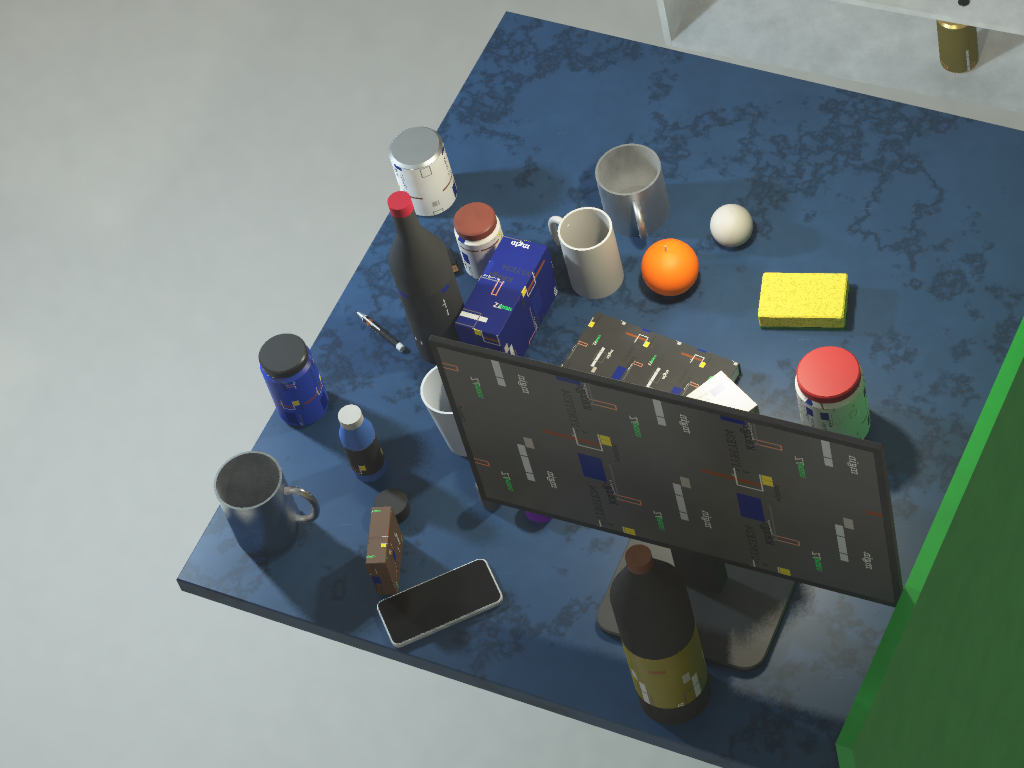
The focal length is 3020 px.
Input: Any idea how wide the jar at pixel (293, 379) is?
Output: 0.2 feet
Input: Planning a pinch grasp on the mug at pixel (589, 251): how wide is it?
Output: 0.2 feet
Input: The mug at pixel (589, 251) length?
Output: 0.4 feet
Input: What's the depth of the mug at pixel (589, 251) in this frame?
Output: 12.8 feet
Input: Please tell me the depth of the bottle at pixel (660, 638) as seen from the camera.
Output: 11.2 feet
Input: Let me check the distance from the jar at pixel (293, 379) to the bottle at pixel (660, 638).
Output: 2.3 feet
